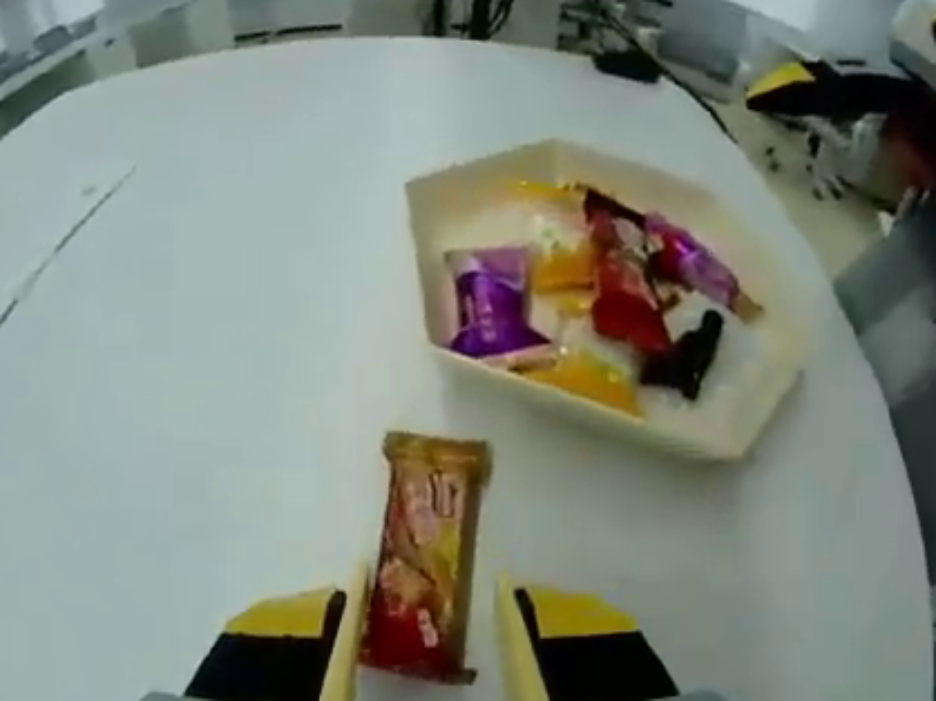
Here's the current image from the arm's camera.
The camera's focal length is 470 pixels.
camera proximity the white worktop vs the orange-wrapped snack bar: orange-wrapped snack bar
the orange-wrapped snack bar measured width (inches): 1.1
distance between the white worktop at pixel [121, 420] and the cream six-sided tray at pixel [724, 431] (inches): 10.1
